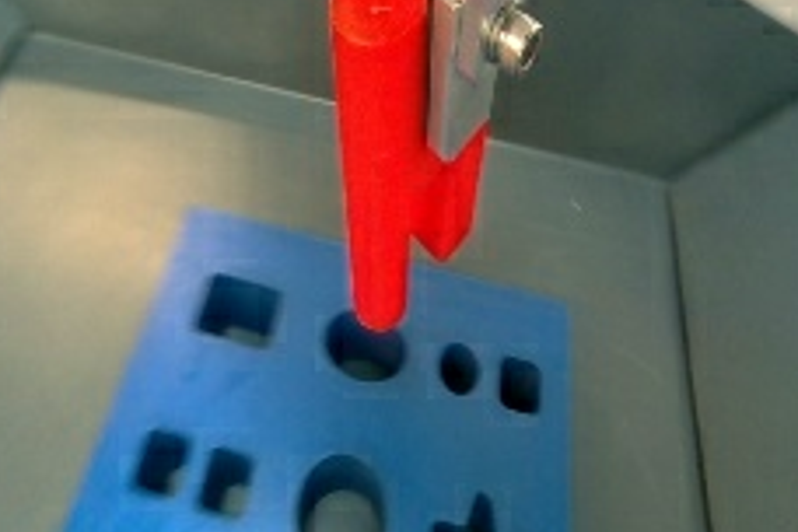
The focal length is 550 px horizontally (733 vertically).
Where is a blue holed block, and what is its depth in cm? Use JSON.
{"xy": [271, 470], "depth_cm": 26.2}
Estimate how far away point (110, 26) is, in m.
0.44
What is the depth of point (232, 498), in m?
0.29
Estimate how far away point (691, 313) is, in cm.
36.5
